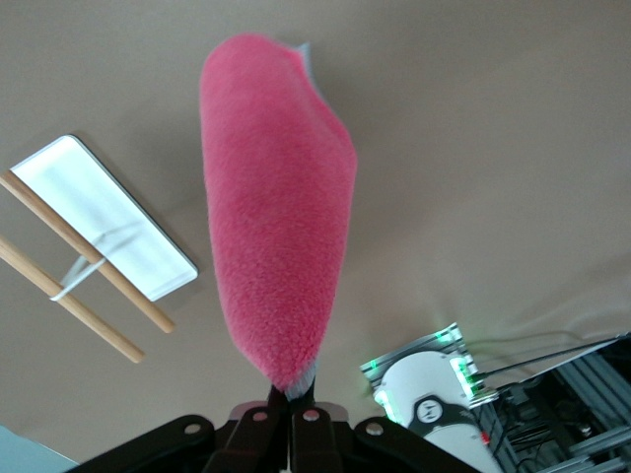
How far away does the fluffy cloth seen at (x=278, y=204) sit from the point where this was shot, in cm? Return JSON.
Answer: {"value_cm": 15.7}
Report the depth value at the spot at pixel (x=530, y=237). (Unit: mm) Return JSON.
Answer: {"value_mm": 617}
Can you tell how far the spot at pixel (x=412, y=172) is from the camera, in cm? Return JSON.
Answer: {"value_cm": 53.0}
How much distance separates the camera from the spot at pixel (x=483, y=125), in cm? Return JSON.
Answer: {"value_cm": 50.9}
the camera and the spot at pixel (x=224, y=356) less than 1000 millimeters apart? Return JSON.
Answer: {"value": true}
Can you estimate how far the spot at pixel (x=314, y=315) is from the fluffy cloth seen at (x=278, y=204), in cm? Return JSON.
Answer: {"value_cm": 4.9}
